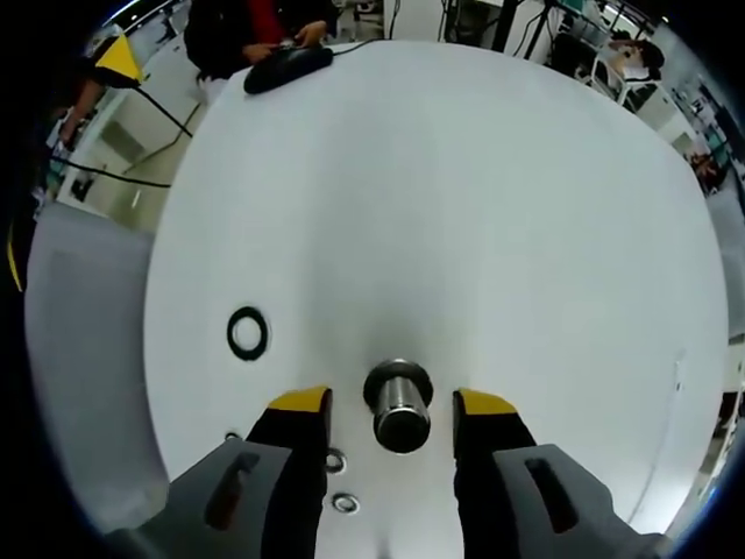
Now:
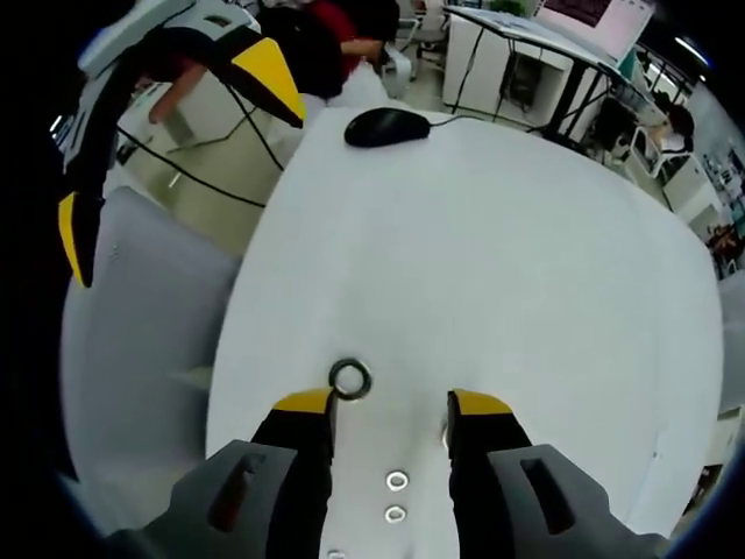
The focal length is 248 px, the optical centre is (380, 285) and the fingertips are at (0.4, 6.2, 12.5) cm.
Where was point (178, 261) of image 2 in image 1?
[101, 255]
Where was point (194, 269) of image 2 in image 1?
[118, 261]
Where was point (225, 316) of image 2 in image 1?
[146, 301]
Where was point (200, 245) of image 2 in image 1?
[121, 234]
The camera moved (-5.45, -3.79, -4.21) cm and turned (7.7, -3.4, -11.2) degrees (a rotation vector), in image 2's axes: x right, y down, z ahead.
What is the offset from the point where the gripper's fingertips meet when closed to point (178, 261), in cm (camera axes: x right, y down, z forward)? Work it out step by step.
Match in image 1: (101, 255)
Lens distortion: too large to triangulate
Depth by eye ≈ 17.5 cm
Right of the camera ≈ -19.0 cm
Down from the camera ≈ -2.3 cm
Offset = (right, down, depth) - fingertips = (-19.0, -2.3, 17.5) - (0.4, 6.2, 12.5) = (-19.4, -8.5, 5.0) cm
Between the fingers? no
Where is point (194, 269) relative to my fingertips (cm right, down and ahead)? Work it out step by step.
Match in image 1: (118, 261)
Lens distortion: too large to triangulate
Depth by eye ≈ 19.3 cm
Right of the camera ≈ -18.3 cm
Down from the camera ≈ -1.6 cm
Offset = (right, down, depth) - fingertips = (-18.3, -1.6, 19.3) - (0.4, 6.2, 12.5) = (-18.7, -7.8, 6.8) cm
Between the fingers? no
